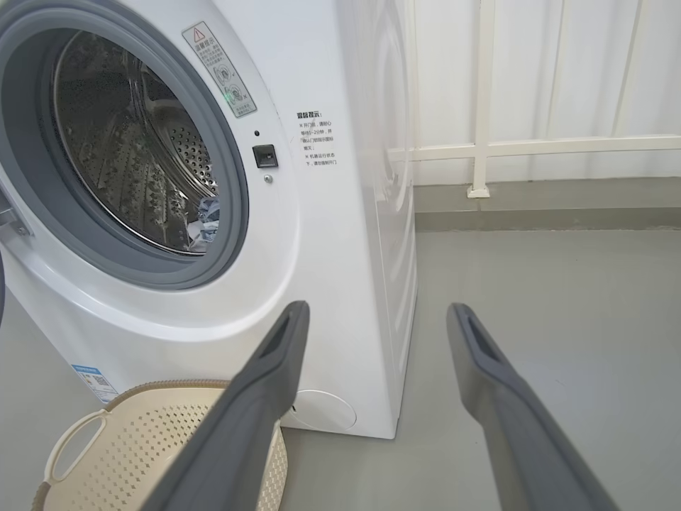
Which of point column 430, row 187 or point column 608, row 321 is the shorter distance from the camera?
Point column 608, row 321 is nearer.
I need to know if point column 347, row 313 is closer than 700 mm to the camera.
Yes.
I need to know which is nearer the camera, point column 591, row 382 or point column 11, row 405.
Point column 591, row 382, I think.
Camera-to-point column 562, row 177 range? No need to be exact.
That's 1092 mm.
